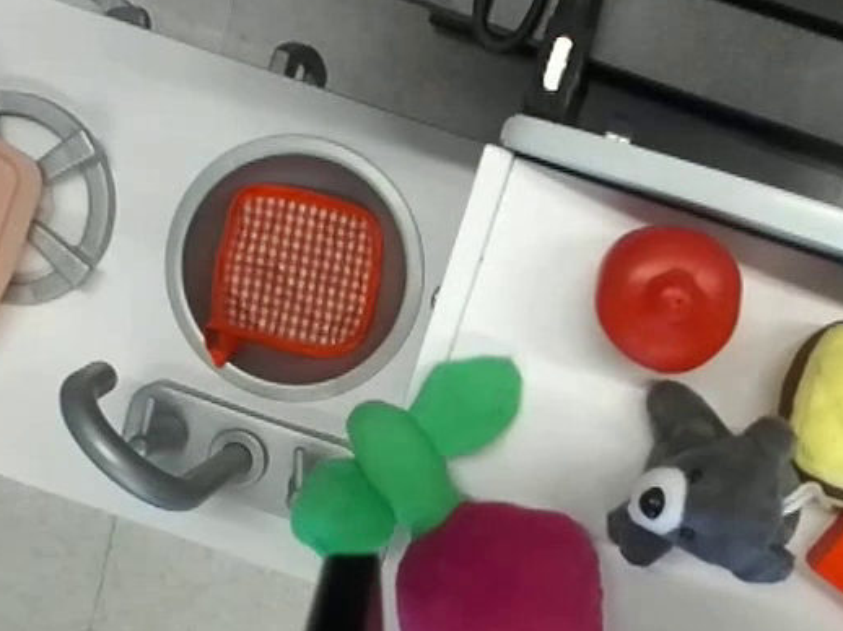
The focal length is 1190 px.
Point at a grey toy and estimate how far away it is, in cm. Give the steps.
Position in the image: (718, 495)
Edge pixels: (647, 470), (798, 520)
Size in pixels = √((798 - 647)² + (520 - 470)²) = 159 px
Actual size ≈ 4.2 cm
Distance = focal length · actual size / size in pixels = 1190 · 4.2 / 159 = 31.4 cm
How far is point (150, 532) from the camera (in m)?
1.285
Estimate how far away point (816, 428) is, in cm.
31.5
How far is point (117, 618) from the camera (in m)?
1.305
